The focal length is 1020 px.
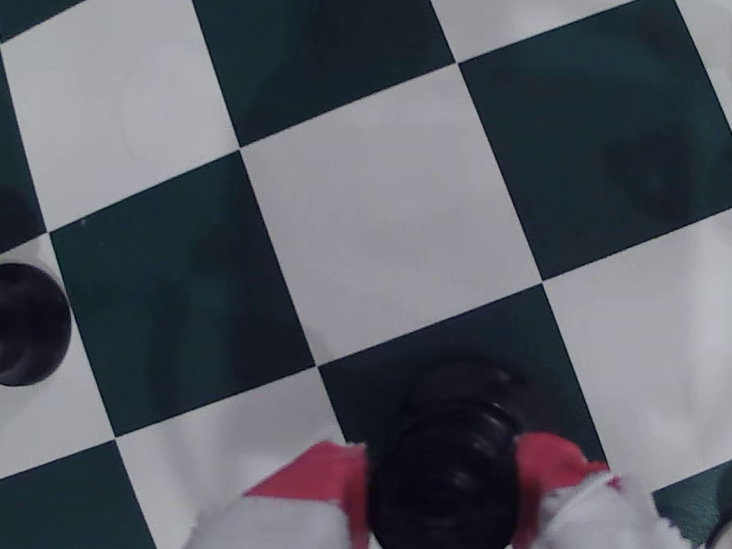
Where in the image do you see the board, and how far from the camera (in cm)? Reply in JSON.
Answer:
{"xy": [122, 85], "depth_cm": 16.4}

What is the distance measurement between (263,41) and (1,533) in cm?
9.8

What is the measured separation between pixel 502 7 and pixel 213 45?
0.048 meters

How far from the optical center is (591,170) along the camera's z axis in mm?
152

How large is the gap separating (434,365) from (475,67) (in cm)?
4.7

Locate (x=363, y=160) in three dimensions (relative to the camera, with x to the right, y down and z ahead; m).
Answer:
(0.000, -0.018, 0.157)

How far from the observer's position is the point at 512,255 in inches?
6.03

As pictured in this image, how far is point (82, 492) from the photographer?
0.162 metres

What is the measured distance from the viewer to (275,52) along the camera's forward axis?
160mm

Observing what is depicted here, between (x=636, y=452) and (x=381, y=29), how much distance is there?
0.078 metres

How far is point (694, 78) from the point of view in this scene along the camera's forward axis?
0.492ft

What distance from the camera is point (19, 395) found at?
0.165 m

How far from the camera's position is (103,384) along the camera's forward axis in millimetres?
162

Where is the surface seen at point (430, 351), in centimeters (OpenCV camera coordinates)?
(1.0, 1.2, 15.5)

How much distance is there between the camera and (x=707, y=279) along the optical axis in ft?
0.487
